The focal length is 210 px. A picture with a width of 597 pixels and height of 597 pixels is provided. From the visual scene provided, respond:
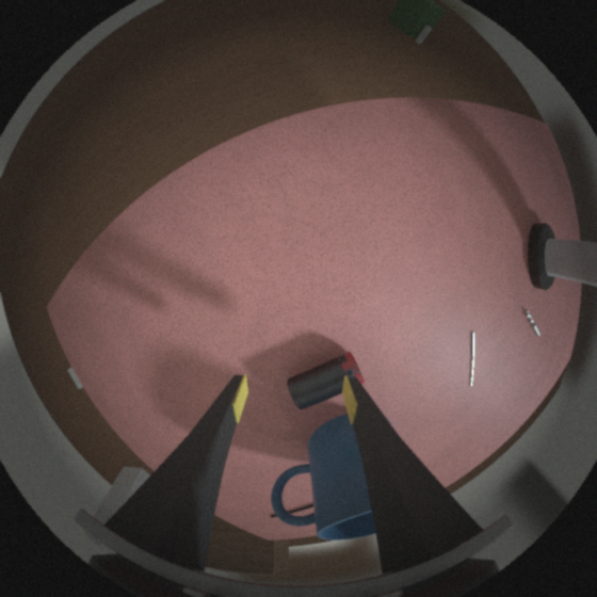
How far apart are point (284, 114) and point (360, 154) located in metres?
1.118

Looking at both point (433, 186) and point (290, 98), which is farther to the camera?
point (290, 98)

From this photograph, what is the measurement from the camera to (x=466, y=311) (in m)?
0.152

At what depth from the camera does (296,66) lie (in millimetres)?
728

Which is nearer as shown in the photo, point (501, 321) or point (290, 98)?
point (501, 321)

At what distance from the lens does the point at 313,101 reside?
0.802 meters

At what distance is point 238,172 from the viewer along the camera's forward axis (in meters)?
0.124

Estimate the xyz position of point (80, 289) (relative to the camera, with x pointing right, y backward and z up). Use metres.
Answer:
(-0.222, -0.132, 0.009)

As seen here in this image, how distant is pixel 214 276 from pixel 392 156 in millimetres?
161

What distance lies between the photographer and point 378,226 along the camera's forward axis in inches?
5.33

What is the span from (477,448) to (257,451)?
38.5 cm

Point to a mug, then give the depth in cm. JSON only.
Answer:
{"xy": [332, 485], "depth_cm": 10.4}

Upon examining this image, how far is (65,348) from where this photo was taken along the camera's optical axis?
0.143 meters

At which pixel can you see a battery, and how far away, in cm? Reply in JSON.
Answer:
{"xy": [323, 381], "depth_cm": 13.1}

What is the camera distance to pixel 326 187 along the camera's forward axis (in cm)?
12.9

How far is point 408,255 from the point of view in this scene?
0.460 feet

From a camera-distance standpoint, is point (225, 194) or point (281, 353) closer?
point (225, 194)

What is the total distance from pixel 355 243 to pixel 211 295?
106 mm

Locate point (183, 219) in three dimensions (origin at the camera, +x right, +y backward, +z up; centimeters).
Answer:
(-8.2, -12.8, 5.7)
